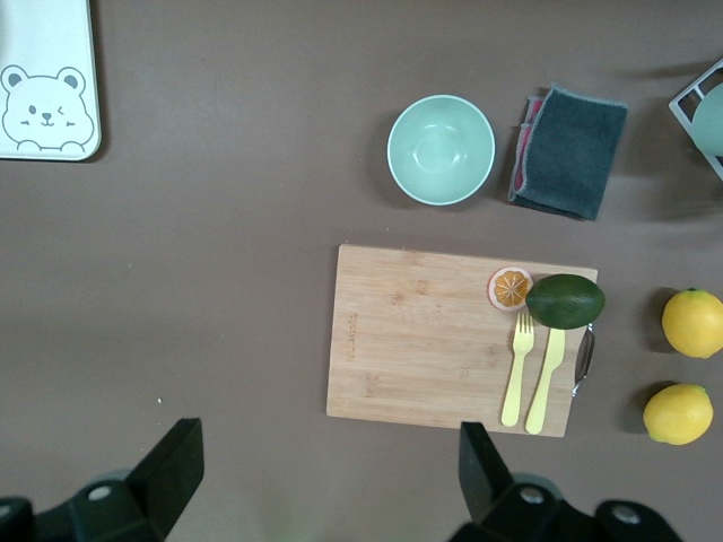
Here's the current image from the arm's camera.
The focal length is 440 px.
Which side edge, right or left, would the green avocado leave the frame through if it took the shortest horizontal path out? Return JSON. Answer: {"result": "right"}
Suppose the planner mirrors the frame horizontally. Which side, left or right, holds the green avocado? Return JSON. Answer: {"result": "left"}
